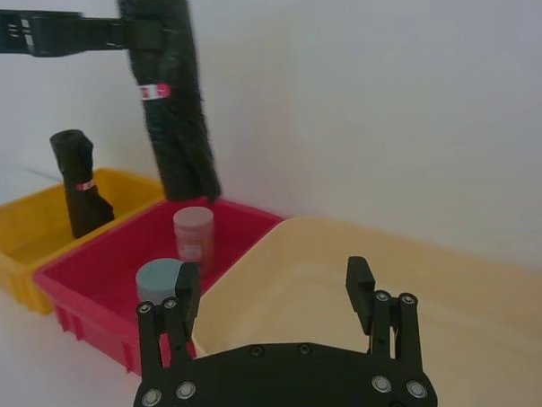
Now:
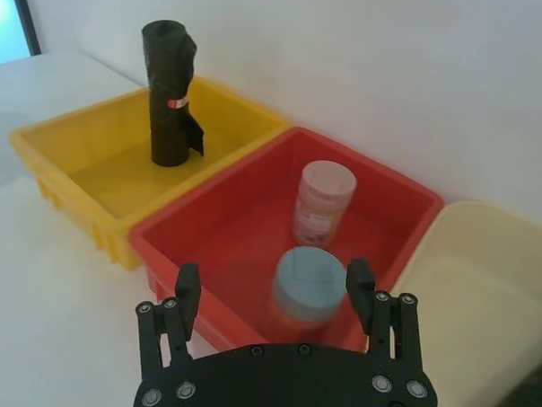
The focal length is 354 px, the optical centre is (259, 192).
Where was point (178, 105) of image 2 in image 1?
[84, 187]
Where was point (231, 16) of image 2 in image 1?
[126, 122]
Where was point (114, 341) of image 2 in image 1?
[25, 366]
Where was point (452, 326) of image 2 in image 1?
[303, 311]
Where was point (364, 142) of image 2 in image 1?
[232, 193]
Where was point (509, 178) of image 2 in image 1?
[321, 195]
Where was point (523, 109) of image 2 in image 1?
[308, 147]
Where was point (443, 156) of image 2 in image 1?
[281, 190]
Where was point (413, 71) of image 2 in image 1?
[243, 136]
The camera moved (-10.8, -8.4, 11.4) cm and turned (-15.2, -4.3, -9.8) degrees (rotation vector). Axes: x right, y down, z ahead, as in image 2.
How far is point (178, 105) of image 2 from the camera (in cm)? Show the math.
In image 1: (84, 187)
Lens distortion: small
Corrected for the turn = (84, 187) rotated by (15.2, 4.3, 9.8) degrees = (120, 64)
Shift in x = 120 − 178 = -58 px
Pixels from centre = 120 − 259 = -139 px
Depth = (focal length × move right − pixels from centre × move ahead) / shift = (354 × (-10.8) − (-139) × 11.4) / (-58) = (-3823.2 − (-1584.6)) / (-58) = -2238.6 / (-58) = 38.6 cm
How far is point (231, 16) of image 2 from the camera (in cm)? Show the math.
In image 1: (126, 122)
Lens distortion: small
Corrected for the turn = (126, 122) rotated by (15.2, 4.3, 9.8) degrees = (167, -2)
Shift in x = 167 − 231 = -64 px
Pixels from centre = 167 − 259 = -92 px
Depth = (focal length × move right − pixels from centre × move ahead) / shift = (354 × (-10.8) − (-92) × 11.4) / (-64) = (-3823.2 − (-1048.8)) / (-64) = -2774.4 / (-64) = 43.4 cm
